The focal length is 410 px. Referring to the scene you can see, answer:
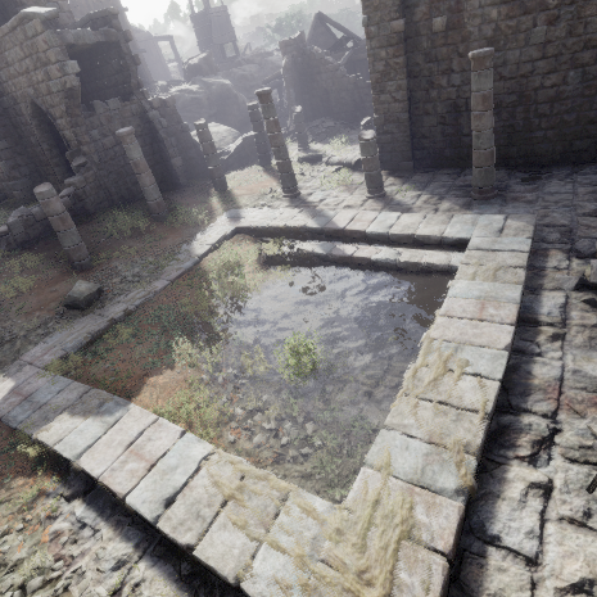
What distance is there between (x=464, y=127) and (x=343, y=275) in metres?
7.70

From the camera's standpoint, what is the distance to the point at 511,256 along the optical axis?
866 centimetres

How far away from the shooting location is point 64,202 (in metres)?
14.3

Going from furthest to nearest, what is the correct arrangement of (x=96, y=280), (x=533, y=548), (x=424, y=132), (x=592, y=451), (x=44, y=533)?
(x=424, y=132)
(x=96, y=280)
(x=44, y=533)
(x=592, y=451)
(x=533, y=548)

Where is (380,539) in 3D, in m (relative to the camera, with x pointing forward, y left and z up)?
(4.69, -0.89, -2.61)

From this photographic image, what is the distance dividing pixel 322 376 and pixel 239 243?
21.8 feet

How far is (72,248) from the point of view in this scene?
12.2 meters

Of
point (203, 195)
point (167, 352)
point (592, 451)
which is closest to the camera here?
point (592, 451)

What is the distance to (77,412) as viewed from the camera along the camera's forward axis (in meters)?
7.47

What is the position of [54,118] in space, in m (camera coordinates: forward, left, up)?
(14.67, 9.09, 6.73)

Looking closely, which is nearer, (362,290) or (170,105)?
(362,290)

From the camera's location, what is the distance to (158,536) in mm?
5572

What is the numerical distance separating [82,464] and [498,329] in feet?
22.7

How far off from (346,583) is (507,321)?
4722mm

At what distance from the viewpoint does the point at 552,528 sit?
15.6ft

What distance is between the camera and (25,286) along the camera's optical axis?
11.8m

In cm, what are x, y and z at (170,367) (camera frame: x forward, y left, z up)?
(876, 273, -143)

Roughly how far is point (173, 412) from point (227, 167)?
16471 mm

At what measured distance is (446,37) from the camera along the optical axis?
12620mm

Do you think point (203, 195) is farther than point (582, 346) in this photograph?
Yes

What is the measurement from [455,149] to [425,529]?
43.5ft

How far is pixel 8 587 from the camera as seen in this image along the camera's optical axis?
17.6 ft

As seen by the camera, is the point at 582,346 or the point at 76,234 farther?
the point at 76,234
